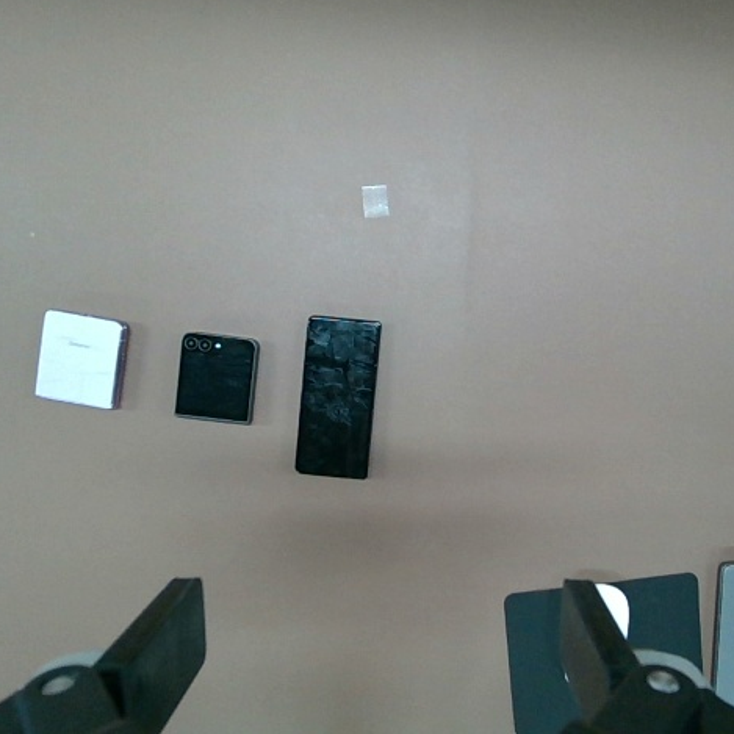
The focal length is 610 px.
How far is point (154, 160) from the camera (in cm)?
57.6
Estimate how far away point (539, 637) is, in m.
0.64
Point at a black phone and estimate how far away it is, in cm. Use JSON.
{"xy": [343, 346], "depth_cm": 59.2}
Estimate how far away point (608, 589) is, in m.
0.63
